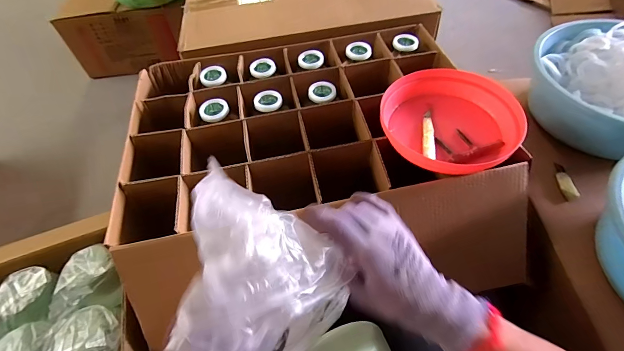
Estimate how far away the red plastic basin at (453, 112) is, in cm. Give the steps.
Edges: (379, 121), (527, 121)
Real size parallel to the image plane: about 26.0 cm
Size in the image = 527 - 379 = 148 px
Focal length: about 330 px
Distance = focal length * real size / size in the image = 330 * 26.0 / 148 = 58.0 cm
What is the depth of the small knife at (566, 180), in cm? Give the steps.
Edges: (554, 163), (574, 200)
Real size parallel to the image plane: about 8.6 cm
Size in the image = sqrt((574 - 554)^2 + (200 - 163)^2) = 42 px
Distance = focal length * real size / size in the image = 330 * 8.6 / 42 = 67.6 cm
